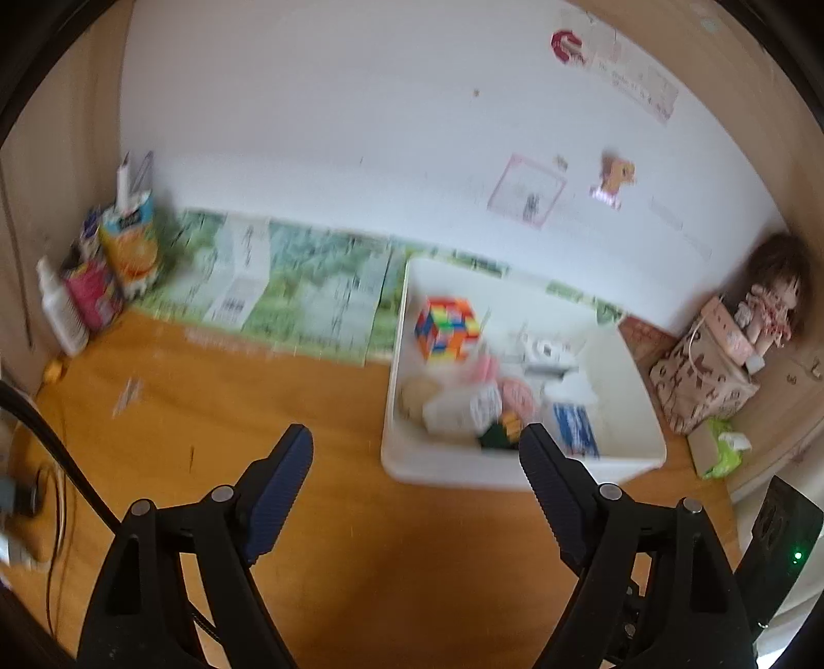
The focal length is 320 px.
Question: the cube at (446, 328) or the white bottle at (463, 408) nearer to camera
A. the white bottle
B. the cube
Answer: A

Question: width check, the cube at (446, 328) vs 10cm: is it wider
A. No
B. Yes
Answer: A

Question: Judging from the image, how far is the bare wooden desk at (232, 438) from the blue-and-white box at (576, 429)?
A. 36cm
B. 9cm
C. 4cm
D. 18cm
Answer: A

